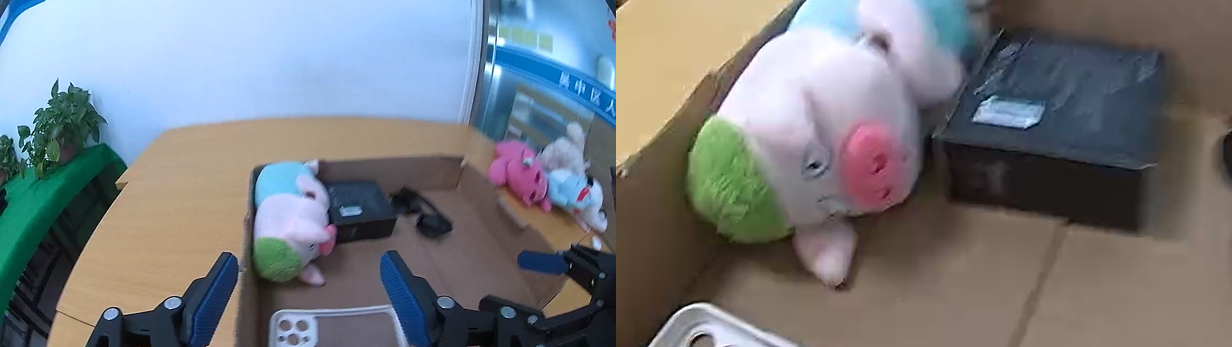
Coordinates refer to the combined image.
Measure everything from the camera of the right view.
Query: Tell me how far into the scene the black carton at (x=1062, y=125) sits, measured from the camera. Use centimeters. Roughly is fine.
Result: ~31 centimeters
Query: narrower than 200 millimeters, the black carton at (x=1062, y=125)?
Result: yes
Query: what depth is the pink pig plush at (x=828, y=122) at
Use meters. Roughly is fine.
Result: ~0.28 meters
